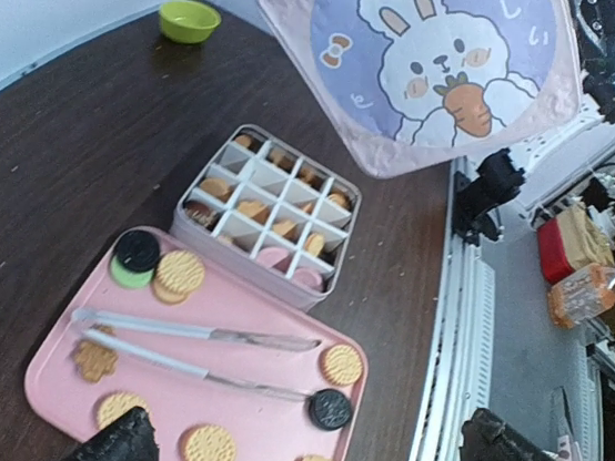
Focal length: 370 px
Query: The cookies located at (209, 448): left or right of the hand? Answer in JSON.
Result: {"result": "left"}
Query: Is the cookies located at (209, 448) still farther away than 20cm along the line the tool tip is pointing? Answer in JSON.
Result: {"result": false}
